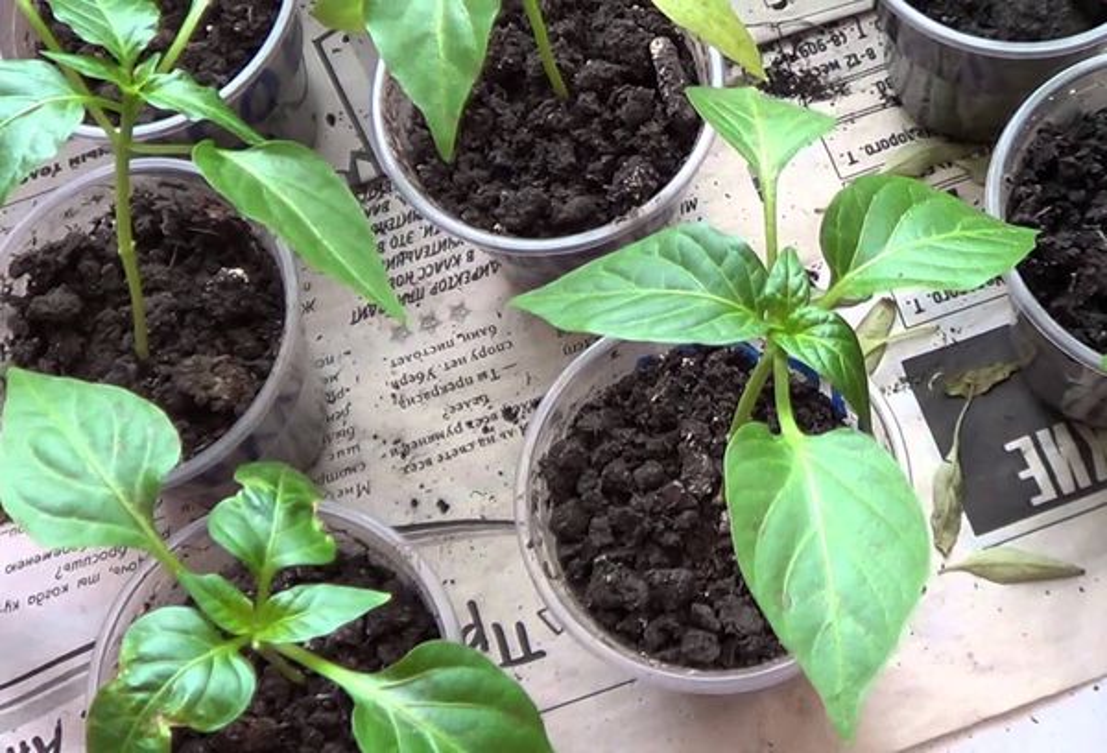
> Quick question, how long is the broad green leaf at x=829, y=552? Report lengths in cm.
About 5.6 centimeters.
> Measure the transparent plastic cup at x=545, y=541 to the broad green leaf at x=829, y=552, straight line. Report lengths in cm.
About 12.5 centimeters.
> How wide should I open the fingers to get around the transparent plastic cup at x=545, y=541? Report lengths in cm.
About 9.4 centimeters.
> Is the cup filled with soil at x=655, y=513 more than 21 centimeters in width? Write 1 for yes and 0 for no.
0
